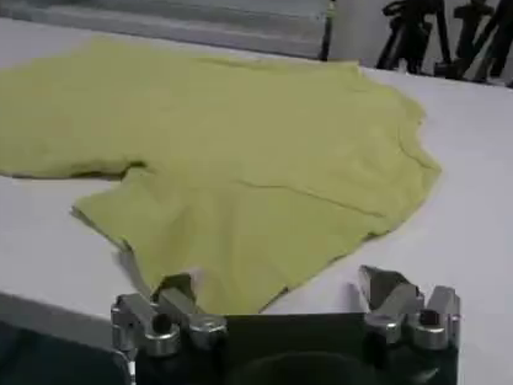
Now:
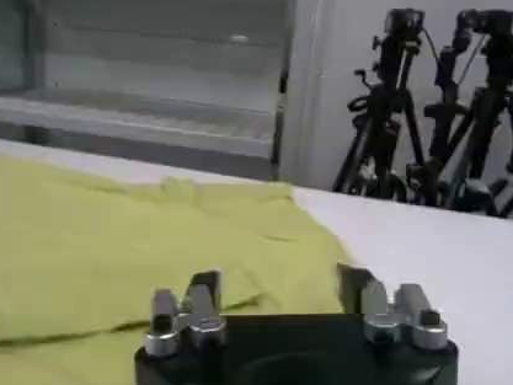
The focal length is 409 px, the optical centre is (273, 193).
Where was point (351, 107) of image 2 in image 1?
[386, 12]
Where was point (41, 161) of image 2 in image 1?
[166, 49]
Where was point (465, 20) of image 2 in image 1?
out of view
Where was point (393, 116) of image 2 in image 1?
[426, 17]
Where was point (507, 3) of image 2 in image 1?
out of view
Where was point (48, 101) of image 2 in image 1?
[110, 10]
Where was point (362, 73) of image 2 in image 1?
out of view
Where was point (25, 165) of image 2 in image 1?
[160, 50]
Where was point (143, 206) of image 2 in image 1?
[258, 74]
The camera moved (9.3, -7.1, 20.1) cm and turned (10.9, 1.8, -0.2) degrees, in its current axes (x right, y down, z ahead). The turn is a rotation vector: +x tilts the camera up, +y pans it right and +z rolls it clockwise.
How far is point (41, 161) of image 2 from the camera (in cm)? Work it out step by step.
Match in image 1: (166, 49)
Lens distortion: small
Corrected for the turn = (166, 49) rotated by (-10.9, -1.8, 0.2) degrees = (158, 131)
Shift in x = 158 - 41 = 117 px
Pixels from centre = 158 - 273 = -115 px
Depth = (focal length * move right - pixels from centre * move ahead) / shift = (409 * 9.3 - (-115) * 20.1) / 117 = (3803.7 - (-2311.5)) / 117 = 6115.2 / 117 = 52.3 cm
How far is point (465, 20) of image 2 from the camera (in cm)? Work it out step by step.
Match in image 1: out of view, so can't triangulate
Depth by eye: about 93.2 cm
